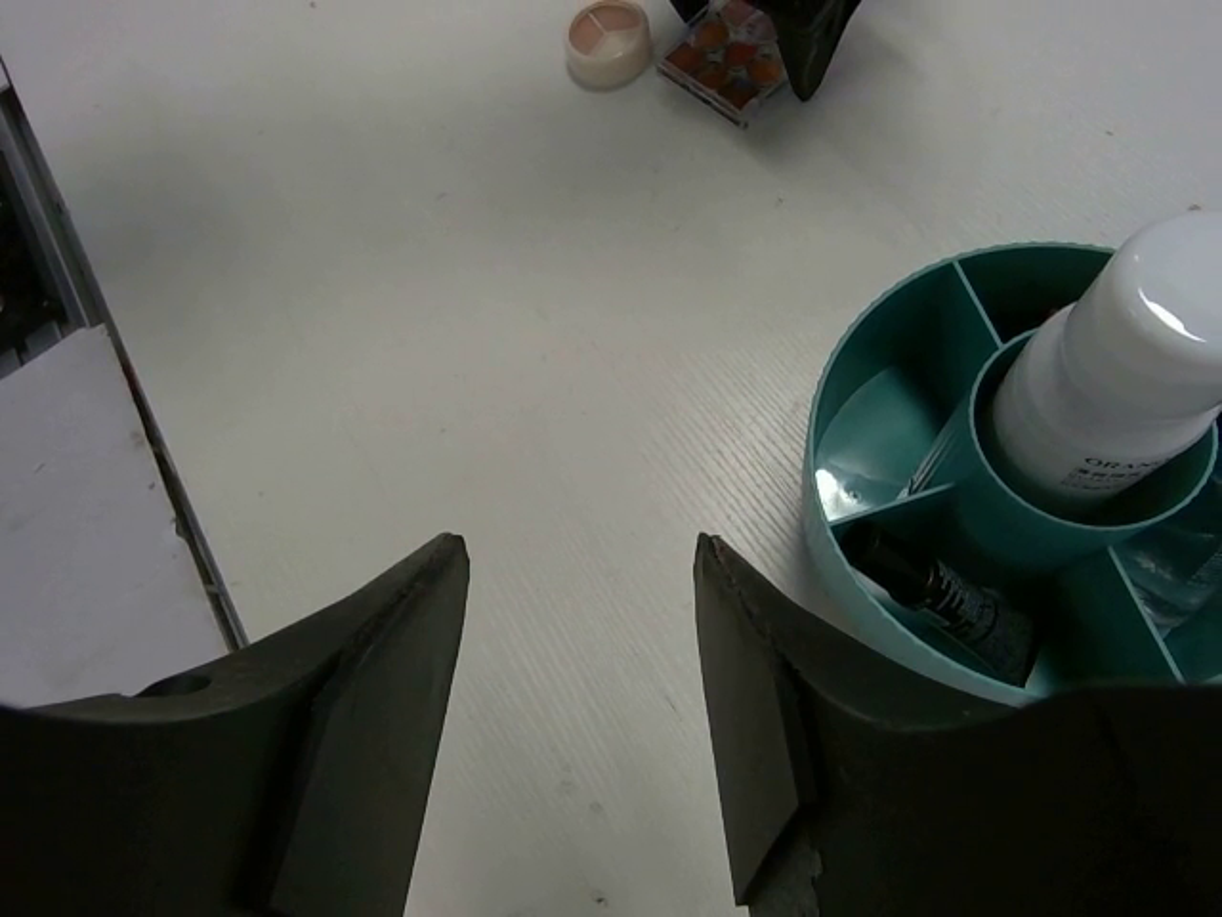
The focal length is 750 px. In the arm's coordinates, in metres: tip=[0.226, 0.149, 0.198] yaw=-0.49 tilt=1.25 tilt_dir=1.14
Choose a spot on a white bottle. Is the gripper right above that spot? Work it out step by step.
White bottle: at (1117, 373)
Going straight down, the gripper lands at: (672, 657)
Offset right in the picture ~ 0.112 m
Offset up in the picture ~ 0.038 m
Picture right, in the arm's axes = (cos(yaw), sin(yaw)) = (cos(-0.49), sin(-0.49)) = (0.882, -0.471)
Picture up, in the arm's axes = (-sin(yaw), cos(yaw)) = (0.471, 0.882)
Move = offset right * picture right + offset up * picture up = 0.112 * (0.882, -0.471) + 0.038 * (0.471, 0.882) = (0.117, -0.019) m
Goal = tip + move = (0.226, 0.149) + (0.117, -0.019) = (0.343, 0.130) m
Length of the move = sqrt(0.117**2 + (-0.019)**2) = 0.119 m
Lined up (within 0.02 m)? 0.119 >= 0.02, so no
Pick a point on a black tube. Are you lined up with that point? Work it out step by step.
Black tube: at (946, 598)
Going straight down, the gripper lands at: (672, 657)
Offset right in the picture ~ 0.095 m
Offset up in the picture ~ 0.007 m
Picture right, in the arm's axes = (cos(yaw), sin(yaw)) = (cos(-0.49), sin(-0.49)) = (0.882, -0.471)
Picture up, in the arm's axes = (-sin(yaw), cos(yaw)) = (0.471, 0.882)
Move = offset right * picture right + offset up * picture up = 0.095 * (0.882, -0.471) + 0.007 * (0.471, 0.882) = (0.087, -0.039) m
Goal = tip + move = (0.226, 0.149) + (0.087, -0.039) = (0.313, 0.110) m
Length of the move = sqrt(0.087**2 + (-0.039)**2) = 0.095 m
Lined up (within 0.02 m)? 0.095 >= 0.02, so no
